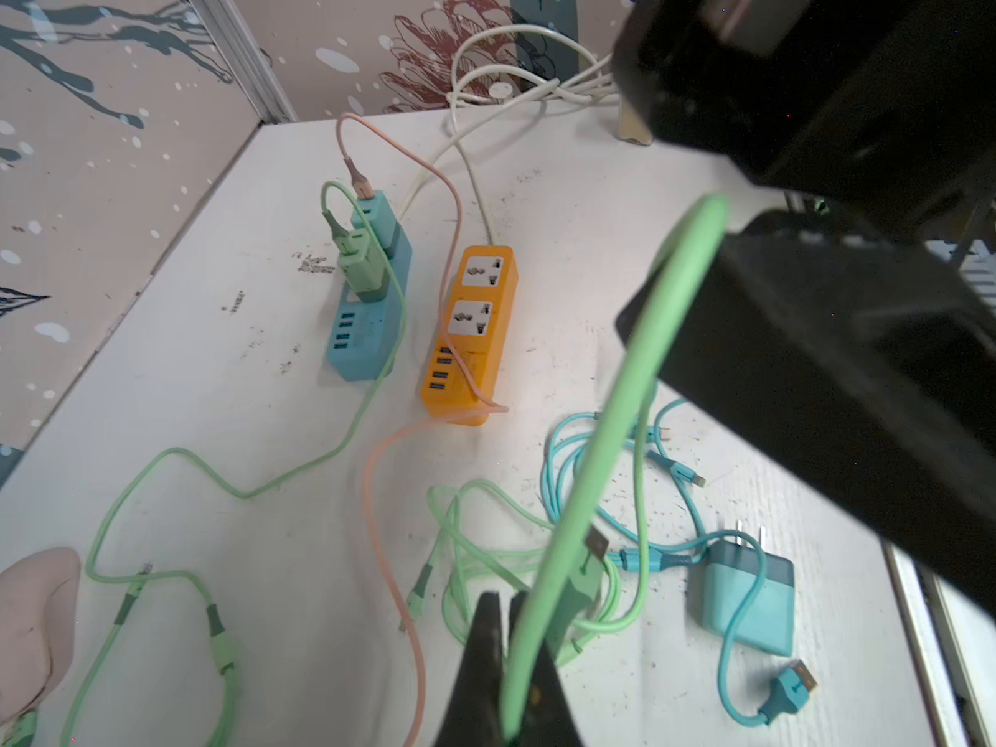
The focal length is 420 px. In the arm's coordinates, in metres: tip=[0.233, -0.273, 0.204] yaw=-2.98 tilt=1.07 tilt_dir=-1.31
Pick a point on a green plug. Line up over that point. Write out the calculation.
Green plug: pixel (23, 723)
Spot straight below the gripper: (563, 641)
Error right in the picture ≈ -0.356 m
Error up in the picture ≈ -0.041 m
Picture right, in the arm's axes = (cos(yaw), sin(yaw)) = (cos(-2.98), sin(-2.98)) = (-0.987, -0.161)
Picture up, in the arm's axes = (-sin(yaw), cos(yaw)) = (0.161, -0.987)
Move = error right × picture right + error up × picture up = -0.356 × (-0.987, -0.161) + (-0.041) × (0.161, -0.987) = (0.345, 0.098) m
Goal = tip + move = (0.233, -0.273) + (0.345, 0.098) = (0.578, -0.175) m
Distance to move = √(0.345² + 0.098²) = 0.359 m
Lined up to begin with (within 0.02 m)? 0.359 ≥ 0.02, so no
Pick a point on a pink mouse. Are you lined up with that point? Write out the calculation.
Pink mouse: pixel (17, 640)
Spot straight below the gripper: (563, 641)
Error right in the picture ≈ -0.359 m
Error up in the picture ≈ 0.002 m
Picture right, in the arm's axes = (cos(yaw), sin(yaw)) = (cos(-2.98), sin(-2.98)) = (-0.987, -0.161)
Picture up, in the arm's axes = (-sin(yaw), cos(yaw)) = (0.161, -0.987)
Move = error right × picture right + error up × picture up = -0.359 × (-0.987, -0.161) + 0.002 × (0.161, -0.987) = (0.355, 0.056) m
Goal = tip + move = (0.233, -0.273) + (0.355, 0.056) = (0.588, -0.217) m
Distance to move = √(0.355² + 0.056²) = 0.359 m
Lined up (within 0.02 m)? 0.359 ≥ 0.02, so no
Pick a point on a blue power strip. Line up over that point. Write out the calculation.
Blue power strip: pixel (361, 337)
Spot straight below the gripper: (563, 641)
Error right in the picture ≈ -0.154 m
Error up in the picture ≈ 0.211 m
Picture right, in the arm's axes = (cos(yaw), sin(yaw)) = (cos(-2.98), sin(-2.98)) = (-0.987, -0.161)
Picture up, in the arm's axes = (-sin(yaw), cos(yaw)) = (0.161, -0.987)
Move = error right × picture right + error up × picture up = -0.154 × (-0.987, -0.161) + 0.211 × (0.161, -0.987) = (0.186, -0.183) m
Goal = tip + move = (0.233, -0.273) + (0.186, -0.183) = (0.419, -0.456) m
Distance to move = √(0.186² + (-0.183)²) = 0.261 m
Lined up to begin with (within 0.02 m)? 0.261 ≥ 0.02, so no
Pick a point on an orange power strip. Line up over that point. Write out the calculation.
Orange power strip: pixel (470, 337)
Spot straight below the gripper: (563, 641)
Error right in the picture ≈ -0.057 m
Error up in the picture ≈ 0.198 m
Picture right, in the arm's axes = (cos(yaw), sin(yaw)) = (cos(-2.98), sin(-2.98)) = (-0.987, -0.161)
Picture up, in the arm's axes = (-sin(yaw), cos(yaw)) = (0.161, -0.987)
Move = error right × picture right + error up × picture up = -0.057 × (-0.987, -0.161) + 0.198 × (0.161, -0.987) = (0.088, -0.186) m
Goal = tip + move = (0.233, -0.273) + (0.088, -0.186) = (0.321, -0.459) m
Distance to move = √(0.088² + (-0.186)²) = 0.206 m
Lined up to begin with (within 0.02 m)? 0.206 ≥ 0.02, so no
